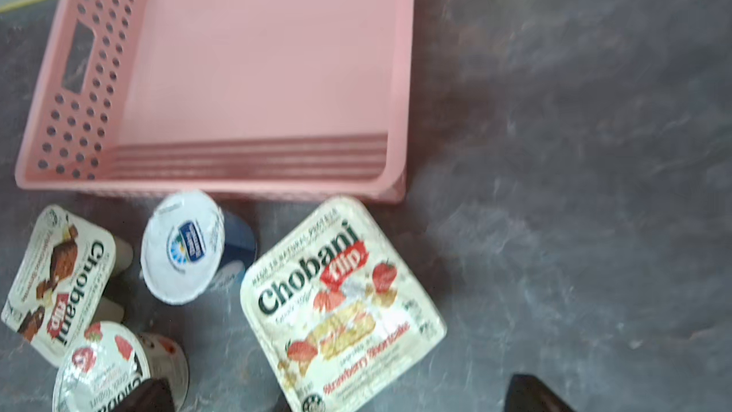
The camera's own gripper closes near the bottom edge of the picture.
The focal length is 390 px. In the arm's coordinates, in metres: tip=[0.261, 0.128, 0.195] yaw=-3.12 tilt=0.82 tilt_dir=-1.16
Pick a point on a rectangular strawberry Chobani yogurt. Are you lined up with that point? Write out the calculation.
Rectangular strawberry Chobani yogurt: pixel (345, 321)
Spot straight below the gripper: (427, 343)
Gap right in the image: about -0.052 m
Gap up in the image: about 0.011 m
Image right, in the arm's axes = (cos(yaw), sin(yaw)) = (cos(-3.12), sin(-3.12)) = (-1.000, -0.022)
Image up, in the arm's axes = (-sin(yaw), cos(yaw)) = (0.022, -1.000)
Move = gap right * image right + gap up * image up = -0.052 * (-1.000, -0.022) + 0.011 * (0.022, -1.000) = (0.052, -0.010) m
Goal = tip + move = (0.261, 0.128) + (0.052, -0.010) = (0.313, 0.118) m
Length of the move = sqrt(0.052^2 + (-0.010)^2) = 0.053 m
Lined up (within 0.02 m)? 0.053 >= 0.02, so no
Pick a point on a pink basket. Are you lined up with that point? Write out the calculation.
Pink basket: pixel (223, 77)
Spot straight below the gripper: (427, 343)
Gap right in the image: about -0.190 m
Gap up in the image: about 0.219 m
Image right, in the arm's axes = (cos(yaw), sin(yaw)) = (cos(-3.12), sin(-3.12)) = (-1.000, -0.022)
Image up, in the arm's axes = (-sin(yaw), cos(yaw)) = (0.022, -1.000)
Move = gap right * image right + gap up * image up = -0.190 * (-1.000, -0.022) + 0.219 * (0.022, -1.000) = (0.195, -0.215) m
Goal = tip + move = (0.261, 0.128) + (0.195, -0.215) = (0.456, -0.087) m
Length of the move = sqrt(0.195^2 + (-0.215)^2) = 0.290 m
Lined up (within 0.02 m)? 0.290 >= 0.02, so no
